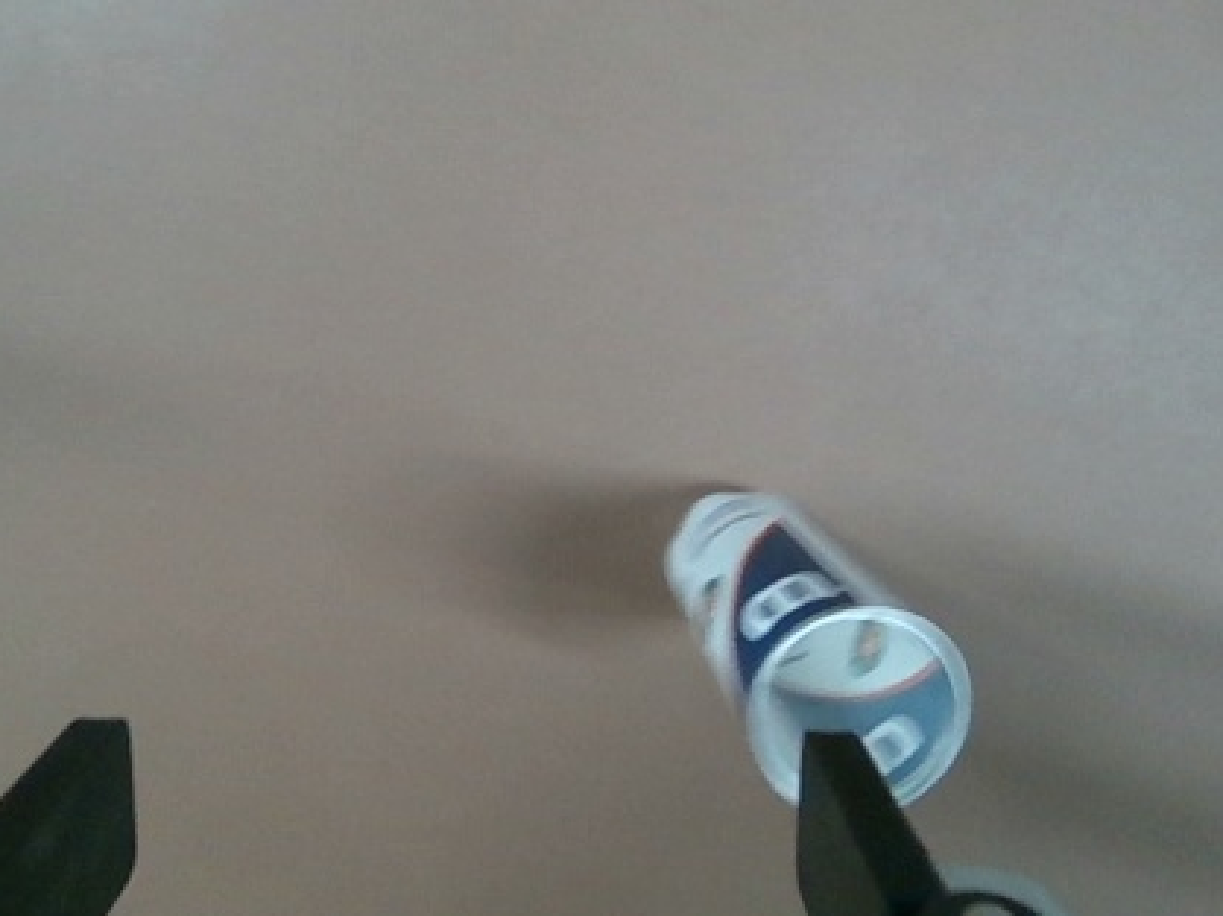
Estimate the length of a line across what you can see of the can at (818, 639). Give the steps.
Physical size ≈ 7.0 cm
Endpoints: (747, 725), (870, 577)
Size in pixels = sqrt((870 - 747)^2 + (725 - 577)^2) = 192 px
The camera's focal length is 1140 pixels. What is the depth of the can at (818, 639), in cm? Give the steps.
Depth = focal length * physical size / size in pixels = 1140 * 7.0 / 192 = 41.6 cm
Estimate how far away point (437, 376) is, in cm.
58.6
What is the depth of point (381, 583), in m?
0.599
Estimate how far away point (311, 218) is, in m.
0.574
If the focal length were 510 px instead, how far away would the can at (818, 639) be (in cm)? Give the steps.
Depth = focal length * physical size / size in pixels = 510 * 7.0 / 192 = 18.6 cm
